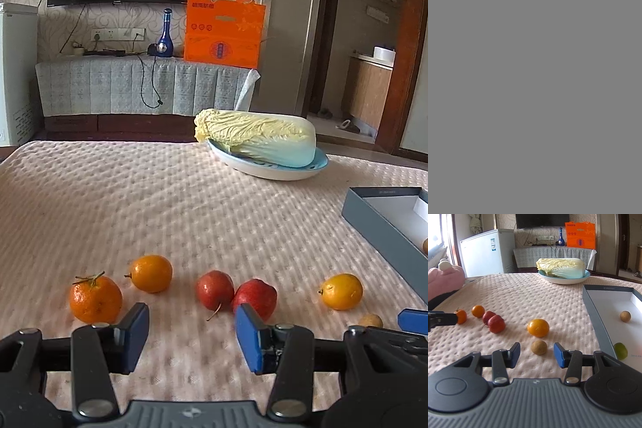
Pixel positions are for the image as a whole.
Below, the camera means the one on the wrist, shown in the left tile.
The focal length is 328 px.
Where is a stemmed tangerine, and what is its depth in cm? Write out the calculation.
Position in the image: (96, 299)
Endpoints: (68, 300), (123, 296)
Span in pixels = √((123 - 68)² + (300 - 296)²) = 55 px
Actual span ≈ 4.0 cm
Depth = focal length × actual span / span in pixels = 328 × 4.0 / 55 = 23.9 cm
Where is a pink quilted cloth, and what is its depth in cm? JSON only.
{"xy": [151, 205], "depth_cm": 37.9}
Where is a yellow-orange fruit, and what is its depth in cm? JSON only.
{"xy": [341, 292], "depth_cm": 25.1}
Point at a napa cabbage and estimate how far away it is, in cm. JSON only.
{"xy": [260, 137], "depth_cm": 47.5}
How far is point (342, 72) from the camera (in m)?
3.030
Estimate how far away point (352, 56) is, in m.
2.888
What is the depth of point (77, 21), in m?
1.665
